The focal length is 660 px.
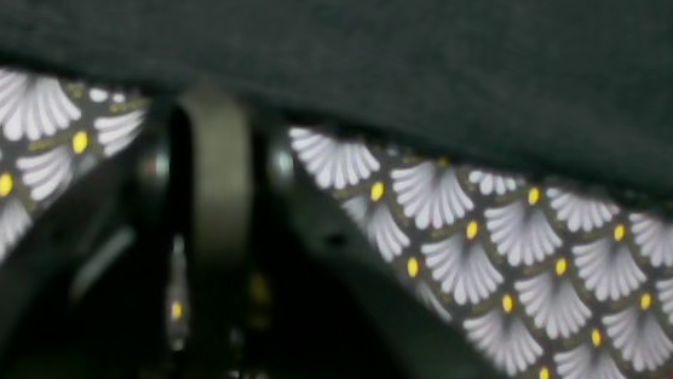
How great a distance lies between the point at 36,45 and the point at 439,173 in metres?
0.140

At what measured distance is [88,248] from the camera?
0.079 metres

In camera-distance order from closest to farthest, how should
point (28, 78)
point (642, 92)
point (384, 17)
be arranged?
point (28, 78) → point (384, 17) → point (642, 92)

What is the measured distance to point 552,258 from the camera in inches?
10.09

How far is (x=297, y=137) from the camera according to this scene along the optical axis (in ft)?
0.711

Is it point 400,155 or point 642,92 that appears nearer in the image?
point 400,155

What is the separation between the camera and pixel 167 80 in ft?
0.644

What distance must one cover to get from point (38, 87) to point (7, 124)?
0.56 inches

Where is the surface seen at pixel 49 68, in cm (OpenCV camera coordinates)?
(-8.5, -3.6, 18.2)

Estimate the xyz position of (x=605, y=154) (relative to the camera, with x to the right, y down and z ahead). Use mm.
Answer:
(94, -13, 264)

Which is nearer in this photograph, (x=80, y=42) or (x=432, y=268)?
(x=80, y=42)

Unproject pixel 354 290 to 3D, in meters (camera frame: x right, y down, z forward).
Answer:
(0.002, 0.012, 0.079)

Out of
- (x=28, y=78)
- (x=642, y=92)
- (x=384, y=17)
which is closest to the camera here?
(x=28, y=78)

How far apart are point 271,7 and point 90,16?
2.29 inches

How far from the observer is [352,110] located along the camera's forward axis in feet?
0.722

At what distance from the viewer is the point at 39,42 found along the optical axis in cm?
17.9

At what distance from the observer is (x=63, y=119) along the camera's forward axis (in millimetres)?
185

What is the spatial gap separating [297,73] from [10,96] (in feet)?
0.295

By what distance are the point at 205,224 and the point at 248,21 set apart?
128 mm

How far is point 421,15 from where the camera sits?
233 millimetres

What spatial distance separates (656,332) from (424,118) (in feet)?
0.414

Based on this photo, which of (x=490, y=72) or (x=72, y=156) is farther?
(x=490, y=72)

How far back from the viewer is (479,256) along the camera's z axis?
0.244 m
